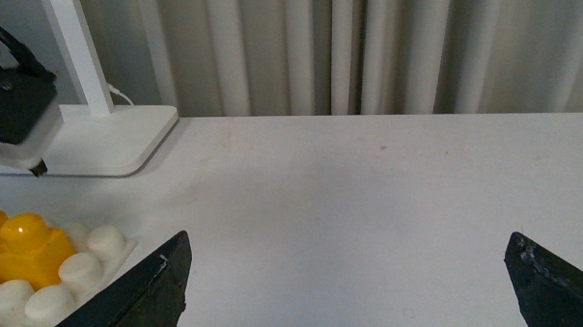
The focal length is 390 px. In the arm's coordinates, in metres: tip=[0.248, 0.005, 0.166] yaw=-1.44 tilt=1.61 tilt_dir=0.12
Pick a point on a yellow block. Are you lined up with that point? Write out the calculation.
Yellow block: pixel (35, 249)
Where the gripper would land if lowered straight down: below the image
Offset right in the image ≈ -0.210 m
Offset up in the image ≈ 0.135 m
Image right, in the arm's axes = (cos(yaw), sin(yaw)) = (cos(-1.44), sin(-1.44)) = (0.130, -0.991)
Image up, in the arm's axes = (-sin(yaw), cos(yaw)) = (0.991, 0.130)
Move = offset right × image right + offset up × image up = -0.210 × (0.130, -0.991) + 0.135 × (0.991, 0.130) = (0.106, 0.226) m
Goal = tip + move = (0.248, 0.005) + (0.106, 0.226) = (0.354, 0.231) m
Length of the move = √(0.106² + 0.226²) = 0.250 m
Lined up (within 0.02 m)? 0.250 ≥ 0.02, so no
